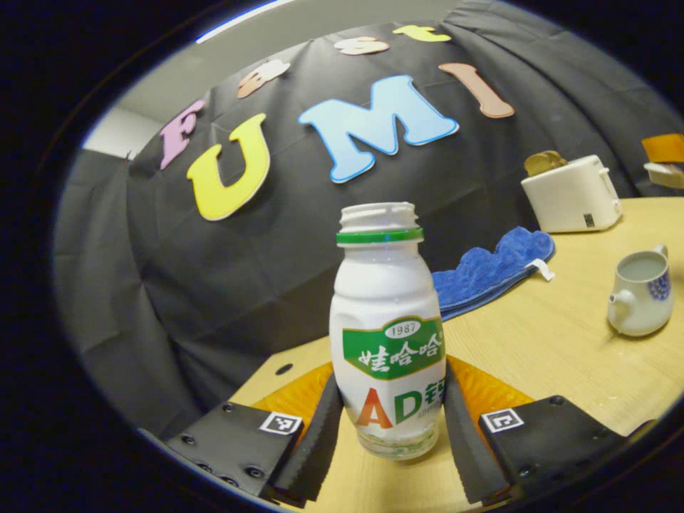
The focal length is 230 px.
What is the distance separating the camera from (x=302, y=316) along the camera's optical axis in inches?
25.13

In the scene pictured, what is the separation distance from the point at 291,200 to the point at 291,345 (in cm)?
49.1

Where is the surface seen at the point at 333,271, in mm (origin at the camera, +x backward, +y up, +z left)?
(-595, -43, 22)

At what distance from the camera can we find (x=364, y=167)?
54.3 centimetres

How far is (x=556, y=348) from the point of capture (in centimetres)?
14.7

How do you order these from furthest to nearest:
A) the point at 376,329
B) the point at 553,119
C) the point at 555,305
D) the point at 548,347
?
the point at 553,119 > the point at 555,305 > the point at 548,347 > the point at 376,329

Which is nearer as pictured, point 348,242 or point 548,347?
point 348,242

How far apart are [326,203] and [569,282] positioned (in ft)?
1.874

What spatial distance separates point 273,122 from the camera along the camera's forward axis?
1.925 feet

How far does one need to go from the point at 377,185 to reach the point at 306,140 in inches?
10.37

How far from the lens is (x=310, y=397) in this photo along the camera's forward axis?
88 millimetres

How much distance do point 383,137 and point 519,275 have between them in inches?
19.63

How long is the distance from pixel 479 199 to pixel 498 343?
43.3 cm

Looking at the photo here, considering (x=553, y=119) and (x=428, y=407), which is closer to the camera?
(x=428, y=407)

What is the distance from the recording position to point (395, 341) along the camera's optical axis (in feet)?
0.266

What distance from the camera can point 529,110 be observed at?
0.409m

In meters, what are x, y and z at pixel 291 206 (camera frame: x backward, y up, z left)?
(-0.598, 0.153, 0.141)

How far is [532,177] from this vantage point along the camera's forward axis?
41.9cm

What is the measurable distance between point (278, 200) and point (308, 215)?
104 mm

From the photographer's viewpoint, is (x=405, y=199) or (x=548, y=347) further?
(x=405, y=199)

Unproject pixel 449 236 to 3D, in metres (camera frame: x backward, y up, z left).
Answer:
(-0.528, 0.058, -0.271)

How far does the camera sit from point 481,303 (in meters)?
0.340

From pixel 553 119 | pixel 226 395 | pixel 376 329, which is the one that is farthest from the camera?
pixel 226 395
